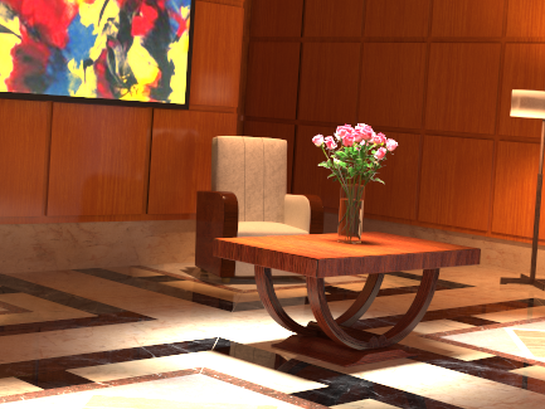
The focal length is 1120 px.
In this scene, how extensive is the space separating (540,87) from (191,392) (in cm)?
507

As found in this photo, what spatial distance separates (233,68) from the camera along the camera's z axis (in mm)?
8402

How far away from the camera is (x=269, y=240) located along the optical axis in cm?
543

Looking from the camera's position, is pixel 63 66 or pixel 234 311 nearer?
pixel 234 311

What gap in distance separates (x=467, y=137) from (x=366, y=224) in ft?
4.66

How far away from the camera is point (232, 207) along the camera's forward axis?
742cm

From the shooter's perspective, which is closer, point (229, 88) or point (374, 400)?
point (374, 400)

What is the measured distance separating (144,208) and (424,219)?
108 inches

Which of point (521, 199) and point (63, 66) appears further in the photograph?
point (521, 199)

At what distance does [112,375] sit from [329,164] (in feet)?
4.94

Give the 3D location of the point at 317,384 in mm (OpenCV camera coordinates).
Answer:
(198, 775, 4840)

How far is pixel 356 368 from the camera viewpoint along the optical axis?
5192 mm

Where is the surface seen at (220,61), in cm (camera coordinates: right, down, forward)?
(-38, -107, 831)

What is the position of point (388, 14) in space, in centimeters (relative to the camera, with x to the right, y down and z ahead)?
(104, -171, 992)

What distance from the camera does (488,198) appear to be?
911 centimetres

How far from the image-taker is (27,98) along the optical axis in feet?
23.7

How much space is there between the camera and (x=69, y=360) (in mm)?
5056

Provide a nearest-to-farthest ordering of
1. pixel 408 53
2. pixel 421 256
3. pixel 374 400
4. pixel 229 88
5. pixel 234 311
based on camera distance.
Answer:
pixel 374 400
pixel 421 256
pixel 234 311
pixel 229 88
pixel 408 53

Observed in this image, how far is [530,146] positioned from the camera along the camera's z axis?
346 inches

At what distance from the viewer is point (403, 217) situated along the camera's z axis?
981 centimetres

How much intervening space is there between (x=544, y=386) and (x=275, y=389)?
1249mm

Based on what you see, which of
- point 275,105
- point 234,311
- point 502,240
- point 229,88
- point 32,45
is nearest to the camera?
point 234,311

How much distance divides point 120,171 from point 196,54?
105 centimetres
